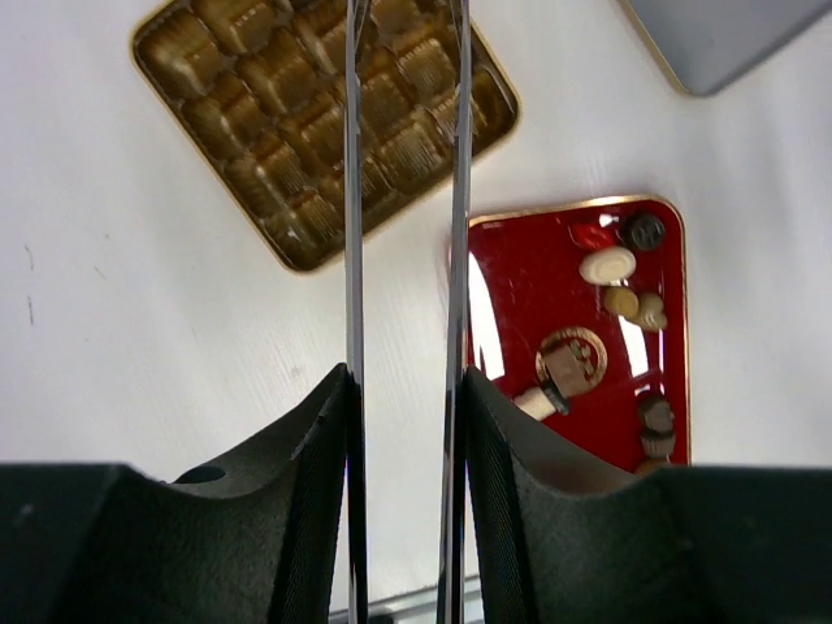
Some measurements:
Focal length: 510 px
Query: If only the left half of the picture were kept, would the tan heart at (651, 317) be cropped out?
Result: yes
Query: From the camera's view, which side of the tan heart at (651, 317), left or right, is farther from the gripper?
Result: right
